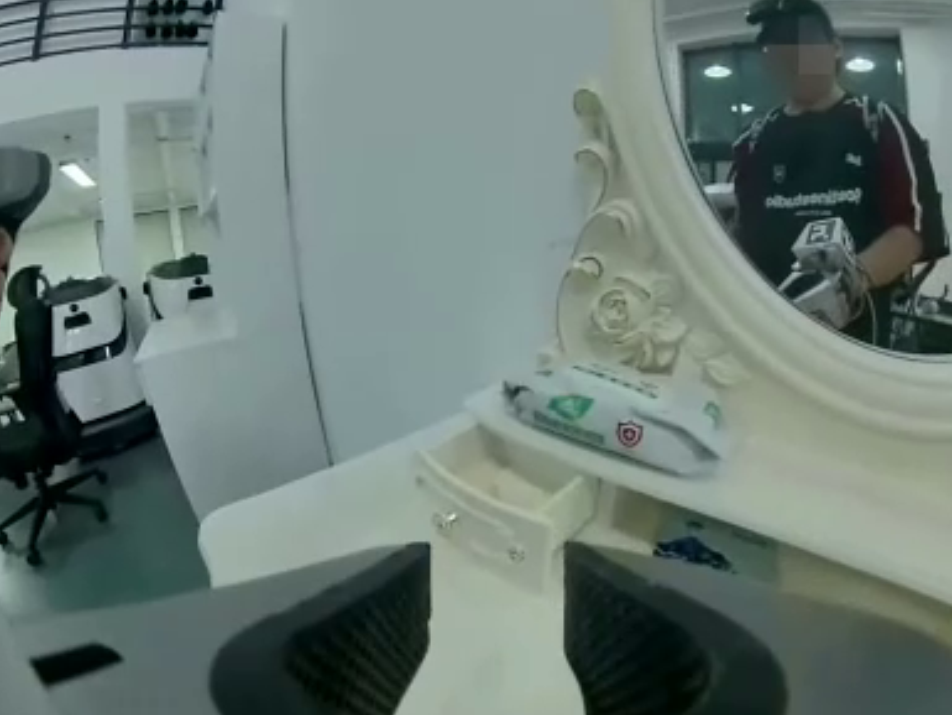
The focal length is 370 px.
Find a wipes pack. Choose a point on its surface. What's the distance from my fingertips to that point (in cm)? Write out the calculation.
Where the fingertips would meet: at (467, 541), depth ≈ 10.7 cm
Wipes pack: at (612, 416), depth ≈ 26.9 cm
Forward = object depth − fingertip depth = 26.9 − 10.7 = 16.2 cm
Right of the fingertips ≈ 9.7 cm
Down from the fingertips ≈ -1.5 cm
Distance = √(forward² + right² + down²) = √(16.2² + 9.7² + (-1.5)²) = 18.9 cm
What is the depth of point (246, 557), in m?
0.30
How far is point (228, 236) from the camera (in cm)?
109.0
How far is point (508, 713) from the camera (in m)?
0.18
